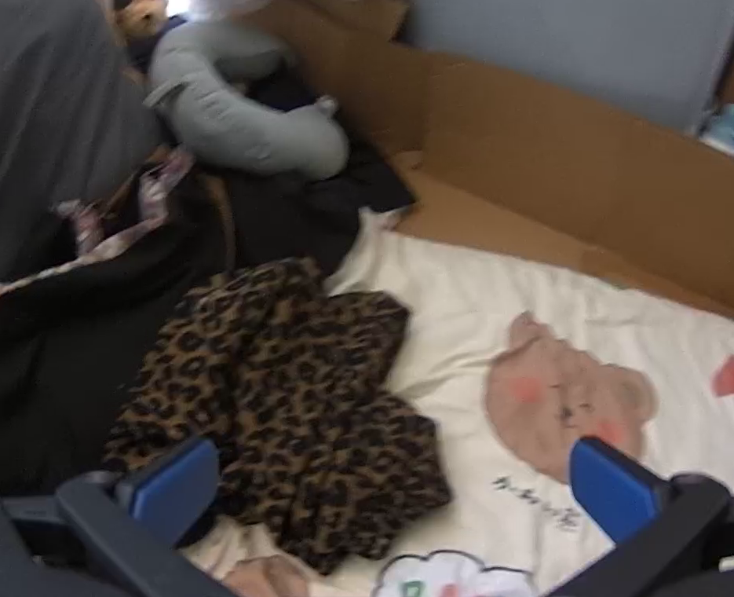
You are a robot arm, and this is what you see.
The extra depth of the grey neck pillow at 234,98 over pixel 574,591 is 597 millimetres.
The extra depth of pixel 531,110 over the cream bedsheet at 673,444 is 139 millimetres.
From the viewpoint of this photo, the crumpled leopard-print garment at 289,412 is 544 millimetres away.
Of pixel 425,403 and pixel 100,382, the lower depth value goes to pixel 100,382.
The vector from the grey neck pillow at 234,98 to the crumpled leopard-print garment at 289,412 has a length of 381 millimetres.
